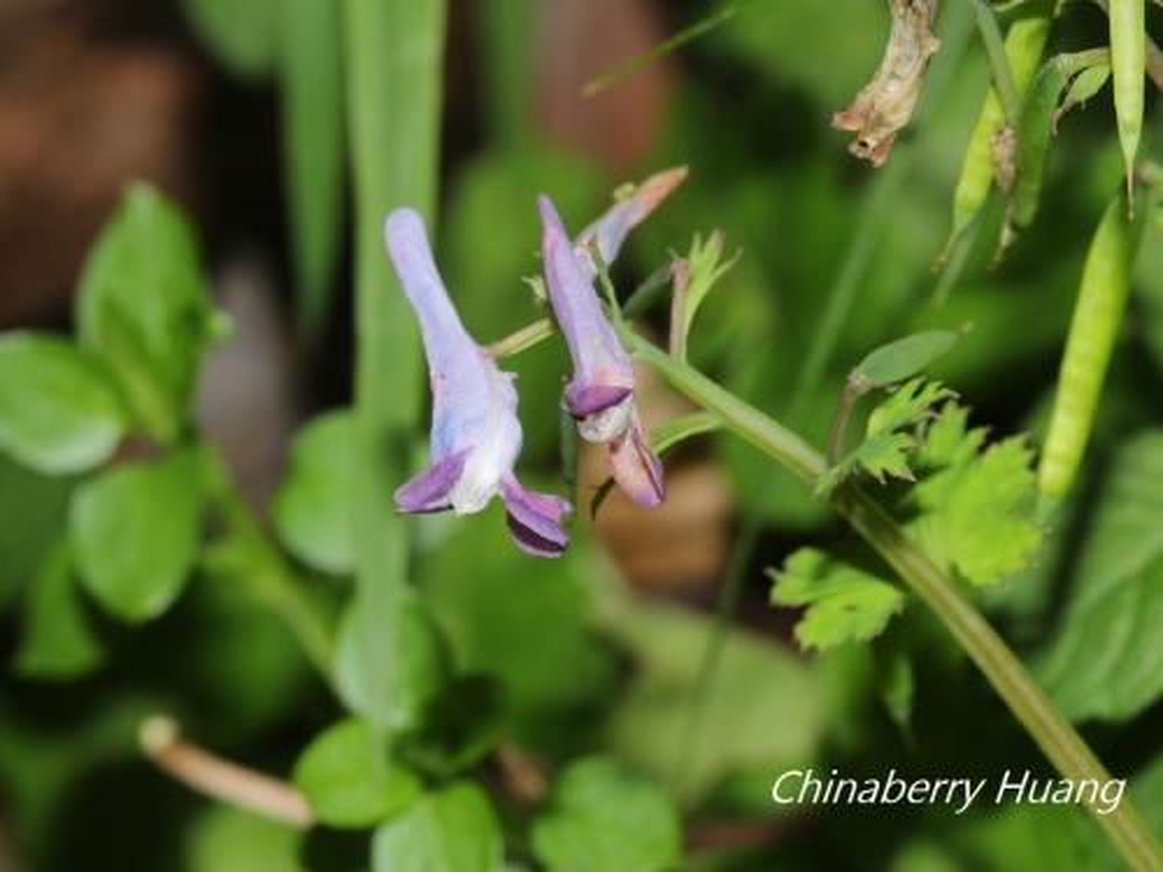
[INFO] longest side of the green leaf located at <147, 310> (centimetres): 2
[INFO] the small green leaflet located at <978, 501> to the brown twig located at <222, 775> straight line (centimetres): 7
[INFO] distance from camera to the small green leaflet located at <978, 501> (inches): 7
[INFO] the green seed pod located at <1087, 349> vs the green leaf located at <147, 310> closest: green seed pod
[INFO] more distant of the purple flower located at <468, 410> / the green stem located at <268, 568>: green stem
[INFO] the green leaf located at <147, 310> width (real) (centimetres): 1
